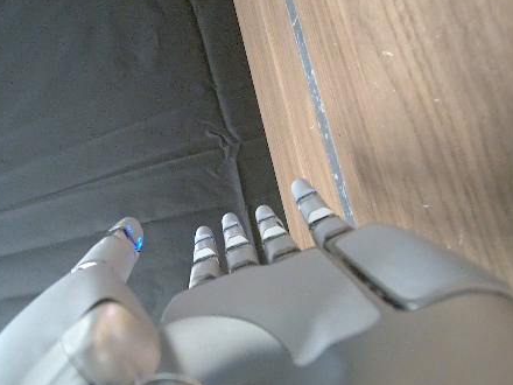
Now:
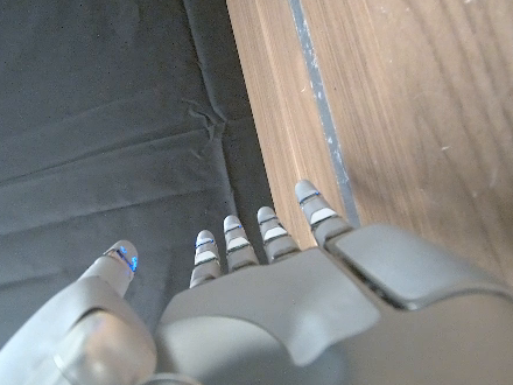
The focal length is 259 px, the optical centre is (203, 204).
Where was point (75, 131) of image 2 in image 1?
[100, 151]
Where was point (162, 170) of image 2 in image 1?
[180, 188]
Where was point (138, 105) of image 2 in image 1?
[158, 127]
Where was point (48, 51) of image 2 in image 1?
[75, 78]
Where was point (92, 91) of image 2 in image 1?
[116, 114]
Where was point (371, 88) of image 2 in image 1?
[371, 138]
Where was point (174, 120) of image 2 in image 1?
[191, 141]
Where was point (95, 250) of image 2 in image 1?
hidden
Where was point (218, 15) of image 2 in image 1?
[233, 40]
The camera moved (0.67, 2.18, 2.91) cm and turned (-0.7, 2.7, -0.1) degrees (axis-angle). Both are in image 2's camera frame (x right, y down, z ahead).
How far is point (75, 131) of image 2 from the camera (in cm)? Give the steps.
Match in image 1: (100, 151)
Lens distortion: small, but non-square pixels can throw off triangulation
Depth ≈ 49.6 cm
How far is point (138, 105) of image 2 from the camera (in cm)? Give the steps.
Match in image 1: (158, 127)
Lens distortion: small, but non-square pixels can throw off triangulation
Depth ≈ 49.9 cm
